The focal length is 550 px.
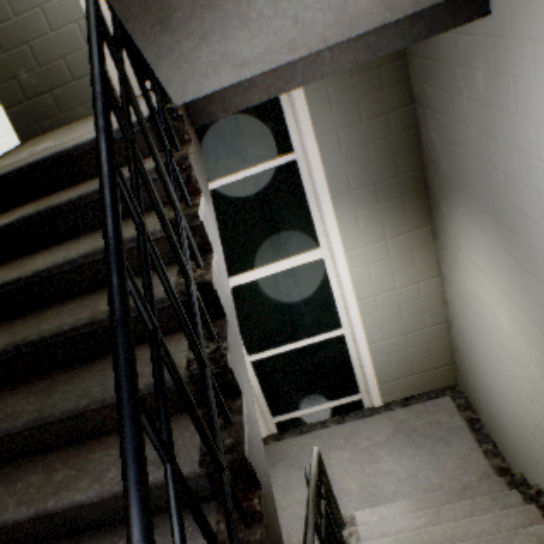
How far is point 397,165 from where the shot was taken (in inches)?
188

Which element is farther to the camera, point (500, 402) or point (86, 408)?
point (500, 402)

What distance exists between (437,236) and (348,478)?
2282 mm

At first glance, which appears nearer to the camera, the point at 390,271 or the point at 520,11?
the point at 520,11

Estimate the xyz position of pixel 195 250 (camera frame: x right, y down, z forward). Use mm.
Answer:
(-307, -69, 2201)

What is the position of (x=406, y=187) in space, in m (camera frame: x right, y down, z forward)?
(1.10, -0.65, 4.85)

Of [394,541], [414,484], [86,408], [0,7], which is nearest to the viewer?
[86,408]

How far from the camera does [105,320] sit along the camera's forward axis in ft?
6.91

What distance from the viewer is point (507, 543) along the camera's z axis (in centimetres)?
314

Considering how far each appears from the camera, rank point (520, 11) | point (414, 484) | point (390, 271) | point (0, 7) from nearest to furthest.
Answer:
point (520, 11), point (0, 7), point (414, 484), point (390, 271)

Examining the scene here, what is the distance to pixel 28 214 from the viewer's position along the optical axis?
2.55 metres

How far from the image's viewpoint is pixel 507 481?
416cm

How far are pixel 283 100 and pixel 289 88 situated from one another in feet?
5.85

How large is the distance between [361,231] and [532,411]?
2.06m

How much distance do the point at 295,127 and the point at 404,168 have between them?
955 mm

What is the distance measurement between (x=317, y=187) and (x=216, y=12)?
2.74 metres

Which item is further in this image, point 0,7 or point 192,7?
point 0,7

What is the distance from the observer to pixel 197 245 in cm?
237

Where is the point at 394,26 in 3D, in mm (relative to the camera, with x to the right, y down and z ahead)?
(562, -1116, 2887)

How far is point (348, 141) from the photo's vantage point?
4.67 metres

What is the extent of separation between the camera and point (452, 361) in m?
5.54

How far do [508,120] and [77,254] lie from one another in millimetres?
2181

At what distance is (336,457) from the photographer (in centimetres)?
515
